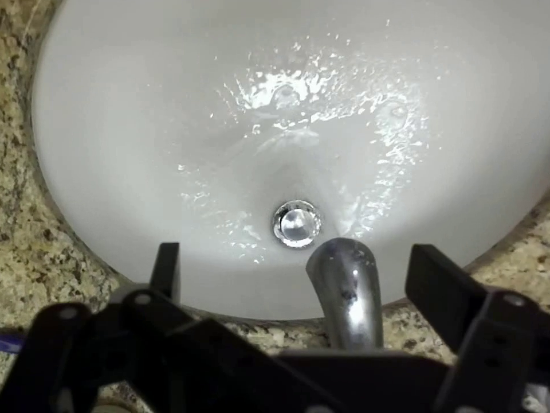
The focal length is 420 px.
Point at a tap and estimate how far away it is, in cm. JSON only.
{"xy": [341, 263], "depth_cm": 24.8}
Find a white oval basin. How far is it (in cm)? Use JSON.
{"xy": [387, 109], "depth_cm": 30.2}
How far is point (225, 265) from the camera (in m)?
0.332
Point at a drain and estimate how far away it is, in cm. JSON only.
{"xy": [295, 221], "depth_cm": 32.1}
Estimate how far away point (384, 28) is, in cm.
29.2
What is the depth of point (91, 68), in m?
0.316
